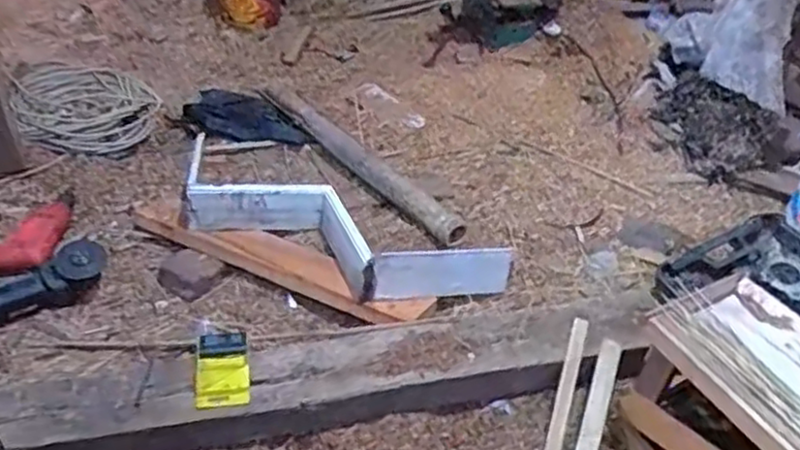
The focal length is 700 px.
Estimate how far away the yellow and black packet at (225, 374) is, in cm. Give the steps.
Endpoints: (222, 332), (222, 407)
Physical size ≈ 10.8 cm
Size in pixels = 407 − 332 = 75 px
Distance from the camera = focal length × physical size / size in pixels = 700 × 10.8 / 75 = 100.8 cm
